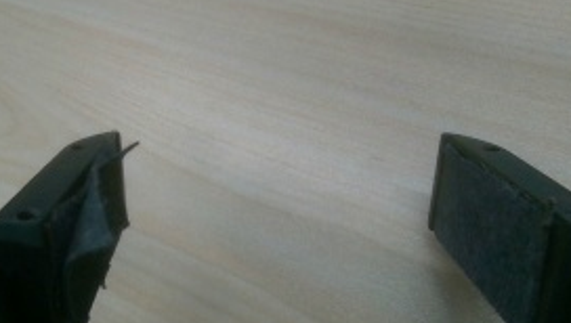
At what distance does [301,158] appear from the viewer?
13.7 cm

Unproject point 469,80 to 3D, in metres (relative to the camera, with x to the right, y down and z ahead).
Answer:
(0.053, -0.024, 0.138)

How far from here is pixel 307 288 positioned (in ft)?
0.413

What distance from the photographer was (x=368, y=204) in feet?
0.426

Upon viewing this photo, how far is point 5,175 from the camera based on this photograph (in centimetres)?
15.4

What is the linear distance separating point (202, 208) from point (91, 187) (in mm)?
64

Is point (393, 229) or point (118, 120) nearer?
point (393, 229)

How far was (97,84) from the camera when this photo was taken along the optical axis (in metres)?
0.160

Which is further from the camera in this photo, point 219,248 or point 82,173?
point 219,248

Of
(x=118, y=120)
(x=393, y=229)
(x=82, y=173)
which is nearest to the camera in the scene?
(x=82, y=173)

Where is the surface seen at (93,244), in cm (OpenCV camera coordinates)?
(-3.1, 1.4, 7.3)

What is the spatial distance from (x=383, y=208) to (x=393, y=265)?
0.049 feet

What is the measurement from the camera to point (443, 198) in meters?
0.103

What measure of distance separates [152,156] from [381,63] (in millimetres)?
79

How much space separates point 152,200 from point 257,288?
0.141ft

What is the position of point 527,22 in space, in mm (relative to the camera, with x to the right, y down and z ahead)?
(71, -42, 140)

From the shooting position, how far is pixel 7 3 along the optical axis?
183 millimetres

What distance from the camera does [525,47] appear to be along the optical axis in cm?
13.8

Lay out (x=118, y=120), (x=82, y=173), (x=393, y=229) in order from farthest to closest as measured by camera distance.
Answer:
(x=118, y=120)
(x=393, y=229)
(x=82, y=173)

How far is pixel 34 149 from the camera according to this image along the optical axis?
156 mm

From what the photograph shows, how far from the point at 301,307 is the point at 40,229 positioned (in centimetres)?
8.2

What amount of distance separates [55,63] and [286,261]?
0.117 meters

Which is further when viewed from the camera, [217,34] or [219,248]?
[217,34]
